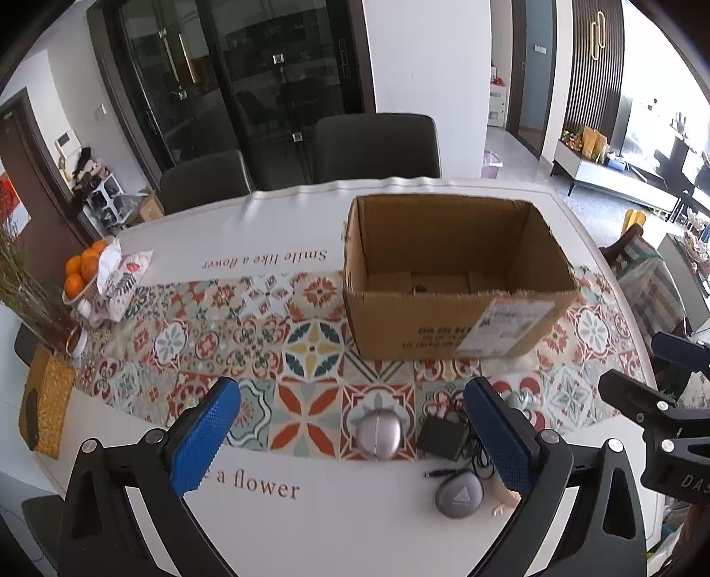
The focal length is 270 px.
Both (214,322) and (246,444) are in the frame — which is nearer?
(246,444)

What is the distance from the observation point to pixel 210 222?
60.7 cm

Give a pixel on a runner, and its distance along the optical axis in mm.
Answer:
(231, 329), 405 mm

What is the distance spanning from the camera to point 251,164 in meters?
1.466

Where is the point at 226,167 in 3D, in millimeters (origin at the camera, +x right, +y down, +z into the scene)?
(-357, -378, 647)

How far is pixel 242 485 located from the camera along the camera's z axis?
0.865ft

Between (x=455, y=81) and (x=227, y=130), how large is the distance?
1.305 metres

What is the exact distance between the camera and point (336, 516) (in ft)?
0.777

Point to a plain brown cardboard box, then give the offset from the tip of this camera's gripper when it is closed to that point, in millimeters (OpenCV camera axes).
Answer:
(448, 320), offset (89, -18, 110)

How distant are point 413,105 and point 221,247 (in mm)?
1162

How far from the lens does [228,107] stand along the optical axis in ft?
3.686

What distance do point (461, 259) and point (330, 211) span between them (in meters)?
0.301

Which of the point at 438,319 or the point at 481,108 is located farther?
the point at 481,108

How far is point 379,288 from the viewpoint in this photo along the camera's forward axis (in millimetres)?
398

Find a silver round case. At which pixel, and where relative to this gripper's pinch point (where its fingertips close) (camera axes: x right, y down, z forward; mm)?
[380,434], offset (31, 107, 136)

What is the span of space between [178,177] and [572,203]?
259.4 centimetres

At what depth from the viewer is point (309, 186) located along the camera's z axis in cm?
62.1

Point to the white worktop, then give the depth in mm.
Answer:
(355, 524), 229 mm

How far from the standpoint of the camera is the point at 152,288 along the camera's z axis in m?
0.495

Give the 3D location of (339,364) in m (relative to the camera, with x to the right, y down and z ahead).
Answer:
(-0.017, 0.082, 0.350)

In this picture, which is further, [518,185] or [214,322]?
[518,185]
